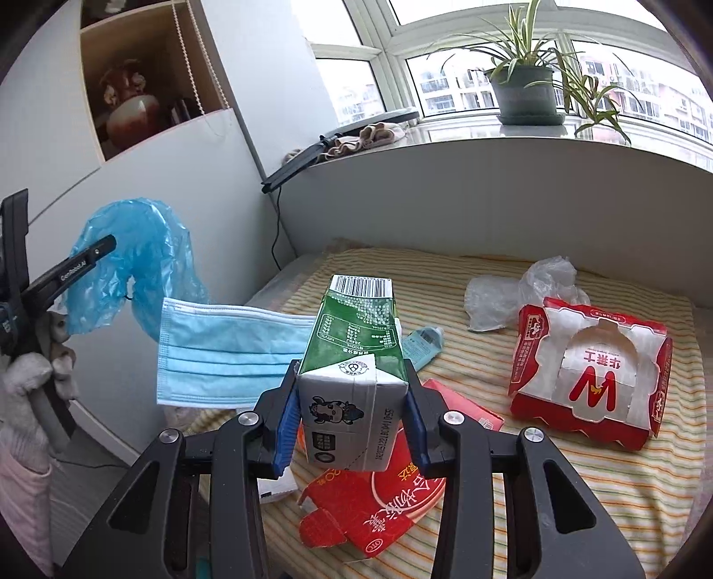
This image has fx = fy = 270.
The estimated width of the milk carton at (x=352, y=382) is 4 cm.
